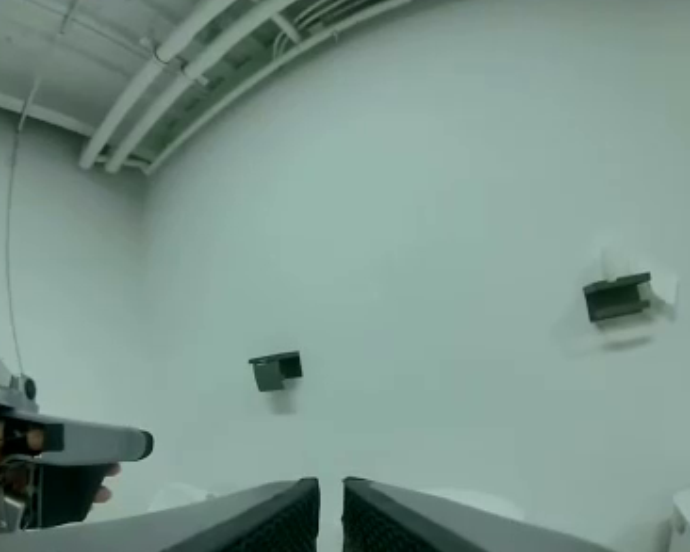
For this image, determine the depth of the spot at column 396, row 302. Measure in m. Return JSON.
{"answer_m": 0.925}
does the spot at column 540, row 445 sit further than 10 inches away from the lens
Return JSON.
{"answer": true}
